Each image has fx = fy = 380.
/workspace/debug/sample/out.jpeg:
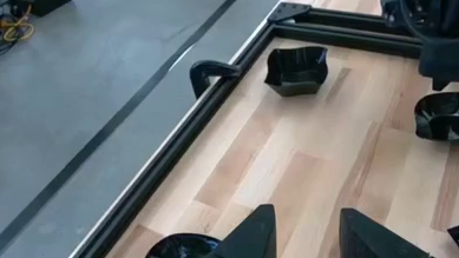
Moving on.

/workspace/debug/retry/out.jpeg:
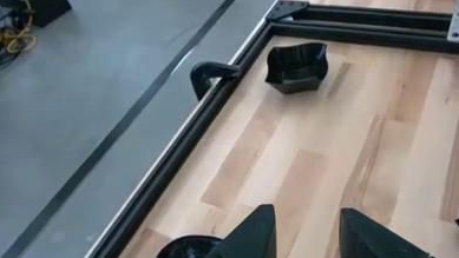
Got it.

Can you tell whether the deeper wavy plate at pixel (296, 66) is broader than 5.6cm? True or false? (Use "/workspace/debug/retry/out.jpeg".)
True

